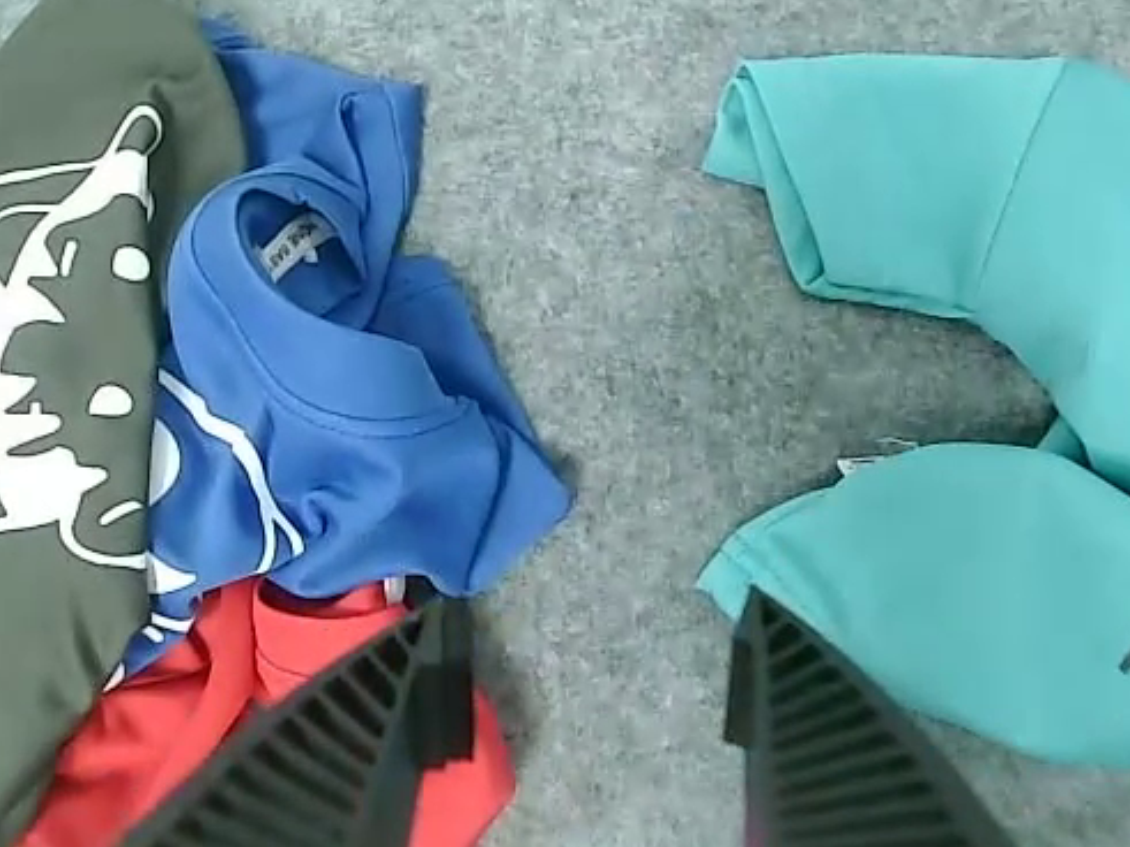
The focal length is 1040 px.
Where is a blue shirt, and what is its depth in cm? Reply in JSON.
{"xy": [346, 445], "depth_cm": 25.5}
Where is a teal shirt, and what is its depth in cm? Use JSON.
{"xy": [1048, 203], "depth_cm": 27.0}
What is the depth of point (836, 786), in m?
0.094
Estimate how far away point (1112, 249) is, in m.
0.260
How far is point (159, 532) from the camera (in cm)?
26.1
